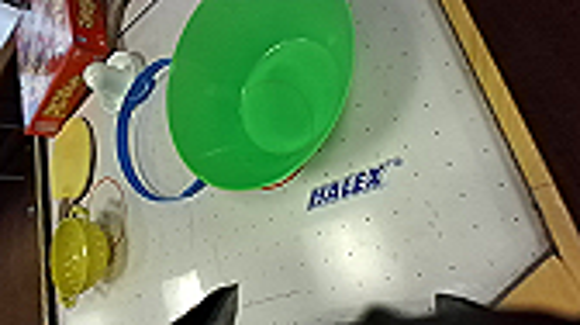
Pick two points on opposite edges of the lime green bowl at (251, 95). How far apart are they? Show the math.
Physical size: about 18.6 cm
Edges: (167, 95), (343, 95)
Apparent size = 343 - 167 = 176 px
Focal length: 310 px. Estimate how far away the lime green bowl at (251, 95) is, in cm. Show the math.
Distance = focal length * physical size / apparent size = 310 * 18.6 / 176 = 32.8 cm
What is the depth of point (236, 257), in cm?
36.0
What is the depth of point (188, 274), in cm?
40.4
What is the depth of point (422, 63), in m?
0.261
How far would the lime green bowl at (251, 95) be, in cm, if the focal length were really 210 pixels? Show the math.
Distance = focal length * physical size / apparent size = 210 * 18.6 / 176 = 22.2 cm
